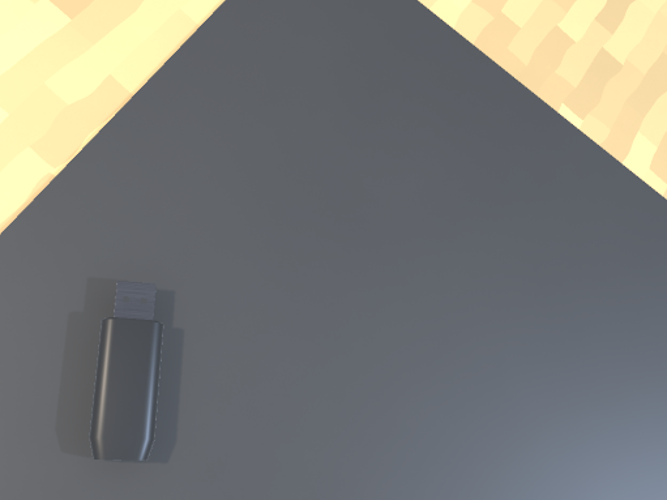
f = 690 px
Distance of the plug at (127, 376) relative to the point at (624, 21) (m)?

My estimate is 0.268 m.

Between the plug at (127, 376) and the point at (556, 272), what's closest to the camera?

Should be the plug at (127, 376).

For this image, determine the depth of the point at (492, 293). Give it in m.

Around 0.260 m.

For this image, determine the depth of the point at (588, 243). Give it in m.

Maybe 0.280 m.

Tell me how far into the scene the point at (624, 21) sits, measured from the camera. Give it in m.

Approximately 0.324 m.

